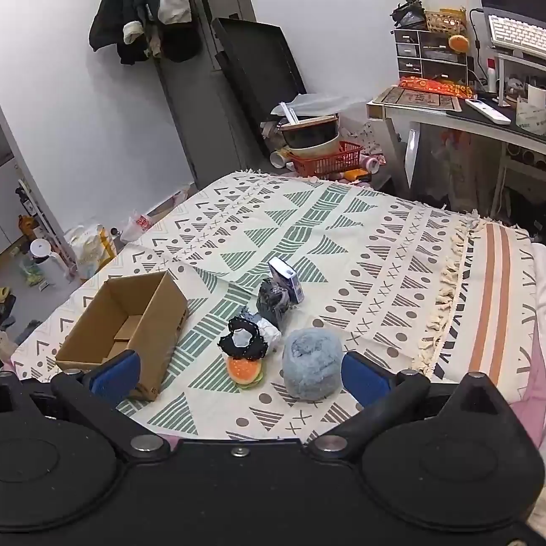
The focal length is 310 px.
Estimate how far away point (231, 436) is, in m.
0.35
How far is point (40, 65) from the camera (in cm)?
99.9
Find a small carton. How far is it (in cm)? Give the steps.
Pixel: (283, 271)
Edge pixels: (271, 258), (303, 299)
Size in the image = √((303 − 271)² + (299 − 258)²) = 52 px
Physical size ≈ 8.2 cm
Depth = focal length × physical size / size in the image = 310 × 8.2 / 52 = 48.9 cm
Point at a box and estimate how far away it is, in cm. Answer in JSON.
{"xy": [140, 326], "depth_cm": 41.8}
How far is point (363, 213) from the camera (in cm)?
61.9
